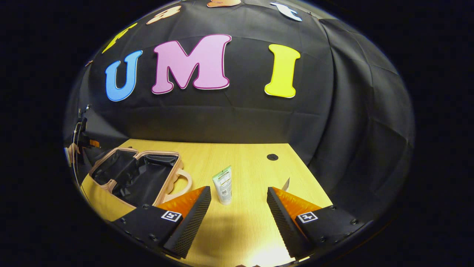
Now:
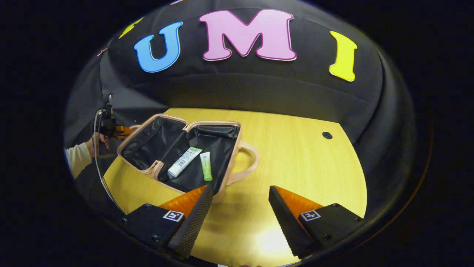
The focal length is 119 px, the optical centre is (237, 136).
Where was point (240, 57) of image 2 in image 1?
[180, 90]
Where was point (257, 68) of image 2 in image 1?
[195, 100]
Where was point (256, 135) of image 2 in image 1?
[197, 164]
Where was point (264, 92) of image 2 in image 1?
[204, 122]
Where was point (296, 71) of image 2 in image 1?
[230, 97]
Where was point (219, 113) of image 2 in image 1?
[168, 144]
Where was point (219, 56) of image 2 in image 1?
[164, 89]
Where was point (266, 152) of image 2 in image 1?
[204, 179]
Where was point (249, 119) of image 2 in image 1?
[194, 150]
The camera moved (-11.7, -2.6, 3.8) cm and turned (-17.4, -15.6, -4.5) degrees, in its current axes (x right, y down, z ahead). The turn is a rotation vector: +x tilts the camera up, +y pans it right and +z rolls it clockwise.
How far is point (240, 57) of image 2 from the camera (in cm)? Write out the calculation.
Match in image 1: (180, 90)
Lens distortion: too large to triangulate
Depth ≈ 36.5 cm
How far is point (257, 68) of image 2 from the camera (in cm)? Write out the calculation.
Match in image 1: (195, 100)
Lens distortion: too large to triangulate
Depth ≈ 39.8 cm
